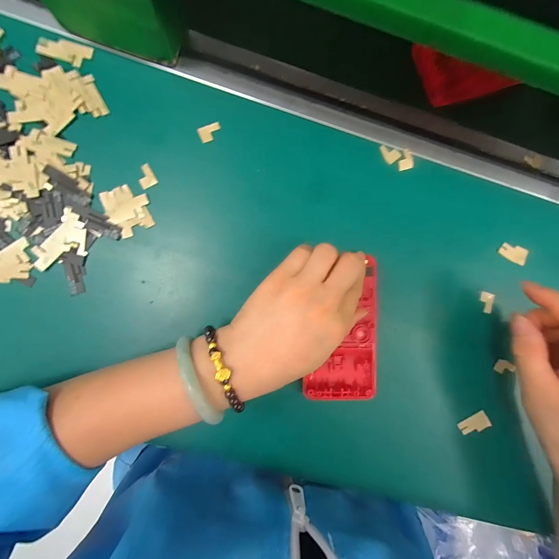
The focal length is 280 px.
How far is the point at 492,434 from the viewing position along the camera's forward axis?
0.826 feet

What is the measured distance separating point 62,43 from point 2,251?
173mm

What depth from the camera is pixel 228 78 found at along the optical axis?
239mm

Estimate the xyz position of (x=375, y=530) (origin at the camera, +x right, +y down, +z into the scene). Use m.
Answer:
(0.073, 0.191, 0.211)

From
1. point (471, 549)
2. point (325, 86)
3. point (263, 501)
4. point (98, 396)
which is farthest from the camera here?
point (471, 549)

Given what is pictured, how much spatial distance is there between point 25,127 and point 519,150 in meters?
0.43

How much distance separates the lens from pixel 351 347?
0.24 metres

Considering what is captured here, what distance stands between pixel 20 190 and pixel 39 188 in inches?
0.63

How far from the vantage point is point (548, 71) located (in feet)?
0.49

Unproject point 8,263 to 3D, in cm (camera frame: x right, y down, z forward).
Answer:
(-21.1, -1.3, 21.5)

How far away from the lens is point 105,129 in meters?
0.22

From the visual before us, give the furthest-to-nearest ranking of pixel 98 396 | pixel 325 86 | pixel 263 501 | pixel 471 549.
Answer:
pixel 471 549 → pixel 325 86 → pixel 263 501 → pixel 98 396

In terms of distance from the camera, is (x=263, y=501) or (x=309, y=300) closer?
(x=309, y=300)

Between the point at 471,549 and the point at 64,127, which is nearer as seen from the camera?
the point at 64,127

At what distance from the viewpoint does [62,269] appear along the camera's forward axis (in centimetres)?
22.3

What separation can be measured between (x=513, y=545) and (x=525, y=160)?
58.9 centimetres

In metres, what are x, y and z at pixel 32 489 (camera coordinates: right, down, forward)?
(-0.142, 0.120, 0.159)

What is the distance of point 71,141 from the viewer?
0.22 meters

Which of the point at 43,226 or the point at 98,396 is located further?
the point at 43,226

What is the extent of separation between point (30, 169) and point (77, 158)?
34 millimetres

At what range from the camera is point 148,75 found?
0.753ft

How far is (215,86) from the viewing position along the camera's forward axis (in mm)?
238

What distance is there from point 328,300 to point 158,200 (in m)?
0.16
